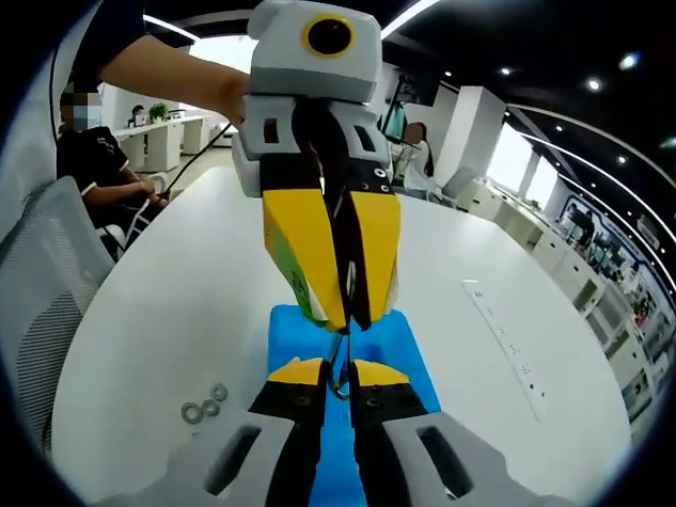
> Please tell me the depth of the spot at pixel [399, 154] as seen from the camera. Answer in cm.
187.7 centimeters
> I'd like to know how much farther the spot at pixel [427, 281] is than the spot at pixel [220, 354] from where the camera is. Answer in cm.
17.9 centimeters
> Please tell me the depth of the spot at pixel [299, 268] as seen from the camera. Answer in cm.
7.2 centimeters
> What distance separates the spot at pixel [157, 297] from the camera, in cm?
19.7 centimeters
> Is the spot at pixel [468, 205] less than 200 centimeters from the camera? (yes/no)
no
> For the log: distance between the spot at pixel [299, 268] and the spot at pixel [517, 147], in cm?
600.9 centimeters
> The spot at pixel [517, 147] — depth, in cm?
358.5 centimeters
